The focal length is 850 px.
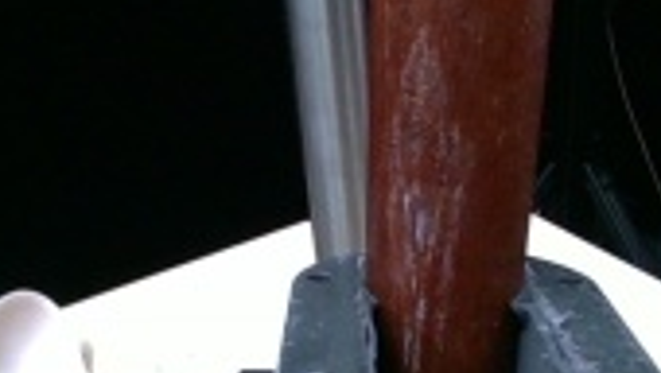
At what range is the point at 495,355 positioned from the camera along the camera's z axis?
9.1 cm

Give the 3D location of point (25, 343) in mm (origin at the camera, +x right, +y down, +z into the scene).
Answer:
(-194, 101, 535)

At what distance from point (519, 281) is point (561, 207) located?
1559mm

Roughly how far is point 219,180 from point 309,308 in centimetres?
125.2

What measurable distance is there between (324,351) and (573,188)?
156.7 centimetres

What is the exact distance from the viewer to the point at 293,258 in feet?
2.196

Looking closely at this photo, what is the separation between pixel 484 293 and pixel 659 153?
4.997 ft

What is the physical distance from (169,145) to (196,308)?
68.1cm

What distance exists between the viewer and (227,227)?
136.3 cm

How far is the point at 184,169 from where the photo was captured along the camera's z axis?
50.96 inches

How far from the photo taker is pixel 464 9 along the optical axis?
0.080 m

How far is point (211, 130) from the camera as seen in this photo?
50.99 inches

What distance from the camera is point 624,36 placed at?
4.803 ft

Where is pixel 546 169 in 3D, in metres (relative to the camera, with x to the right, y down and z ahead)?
(0.406, -0.030, 1.584)

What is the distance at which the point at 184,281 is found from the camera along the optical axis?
25.67 inches

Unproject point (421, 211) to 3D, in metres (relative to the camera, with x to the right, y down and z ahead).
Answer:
(0.009, 0.003, 0.087)

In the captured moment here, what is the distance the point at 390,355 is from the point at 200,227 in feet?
4.148

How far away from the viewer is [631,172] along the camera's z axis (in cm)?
155.4
